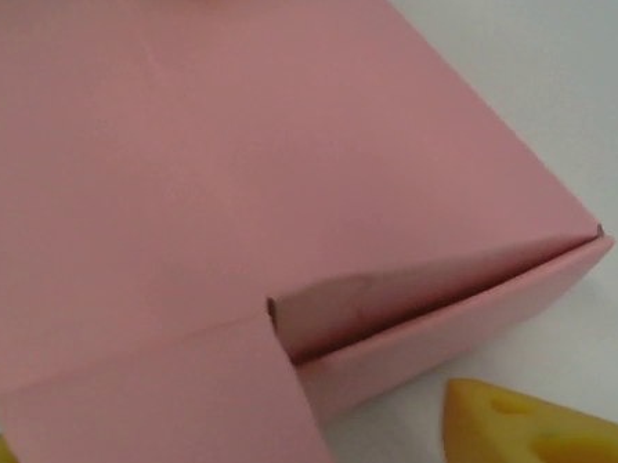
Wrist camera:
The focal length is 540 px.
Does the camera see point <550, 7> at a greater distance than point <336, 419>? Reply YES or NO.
YES
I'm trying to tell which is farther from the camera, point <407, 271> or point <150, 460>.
Point <407, 271>
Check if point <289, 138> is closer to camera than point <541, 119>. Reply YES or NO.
YES
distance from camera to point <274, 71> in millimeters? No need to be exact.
128mm
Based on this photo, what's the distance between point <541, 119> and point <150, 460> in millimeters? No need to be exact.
216mm
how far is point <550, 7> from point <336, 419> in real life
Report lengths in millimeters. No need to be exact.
254mm
